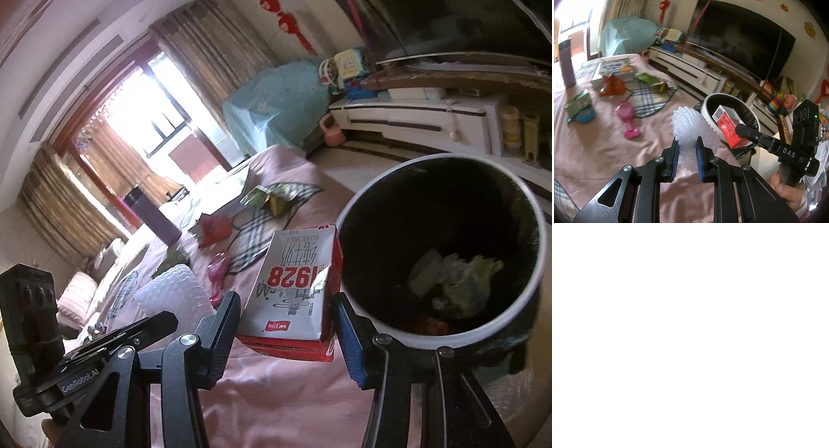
From where the picture was taken, the spot at (422, 195) is about 22.0 cm away.
The camera sees the spot at (341, 416) at a depth of 10.2 cm.
From the lens, the spot at (188, 288) is about 15.1 cm away.
